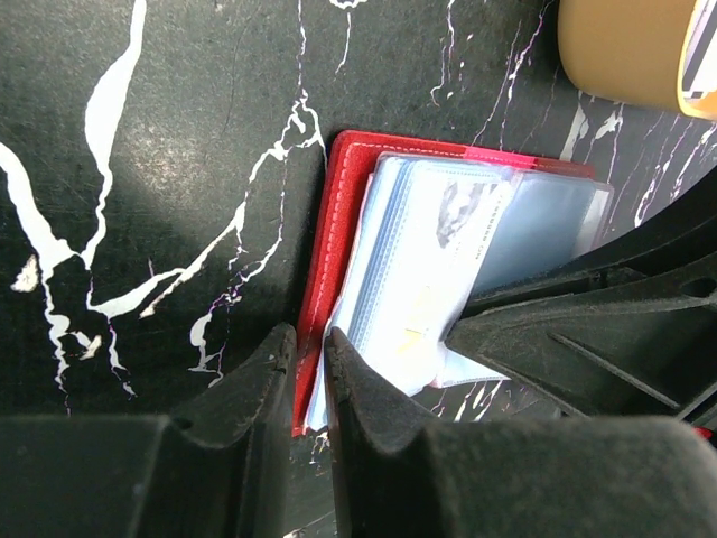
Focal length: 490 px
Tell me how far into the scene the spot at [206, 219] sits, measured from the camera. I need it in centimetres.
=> That's 11.3 cm.
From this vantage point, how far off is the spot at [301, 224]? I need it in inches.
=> Somewhere near 5.3 in.
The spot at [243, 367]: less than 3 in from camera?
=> no
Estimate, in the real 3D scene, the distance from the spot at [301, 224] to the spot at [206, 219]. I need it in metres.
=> approx 0.029 m
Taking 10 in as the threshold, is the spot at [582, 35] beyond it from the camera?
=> no
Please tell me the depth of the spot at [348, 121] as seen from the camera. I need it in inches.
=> Around 5.1 in.
